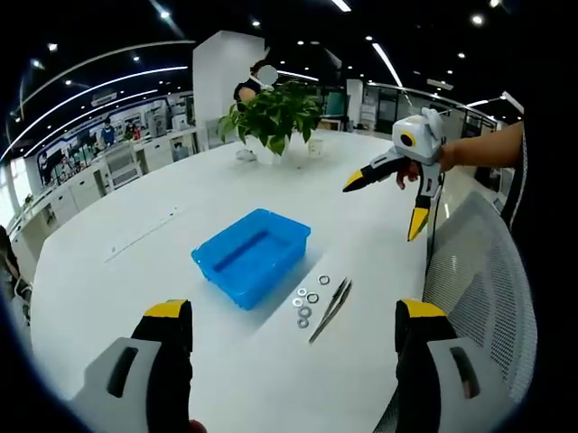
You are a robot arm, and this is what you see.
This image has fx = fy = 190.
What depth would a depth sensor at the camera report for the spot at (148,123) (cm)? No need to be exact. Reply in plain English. It's about 220 centimeters away.
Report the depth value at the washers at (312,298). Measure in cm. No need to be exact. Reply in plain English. The camera is 26 centimeters from the washers at (312,298).
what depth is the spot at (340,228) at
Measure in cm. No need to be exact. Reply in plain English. Maybe 41 centimeters.
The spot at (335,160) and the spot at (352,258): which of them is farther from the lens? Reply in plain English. Looks like the spot at (335,160).
